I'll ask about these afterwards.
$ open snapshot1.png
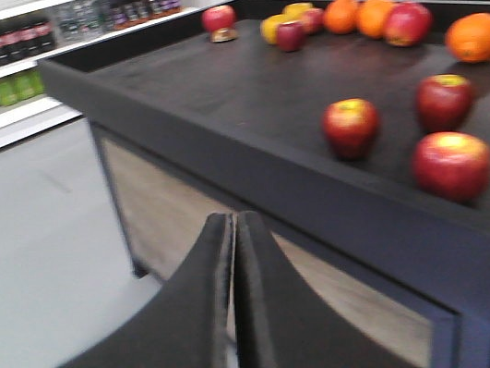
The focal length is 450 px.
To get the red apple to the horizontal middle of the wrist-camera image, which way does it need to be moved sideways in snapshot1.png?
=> Left
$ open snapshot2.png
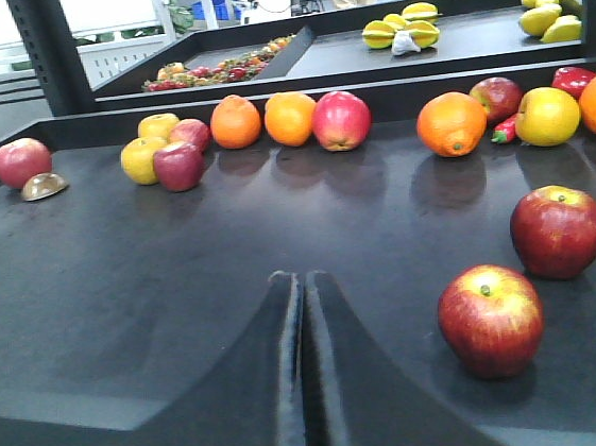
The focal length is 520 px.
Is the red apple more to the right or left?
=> Right
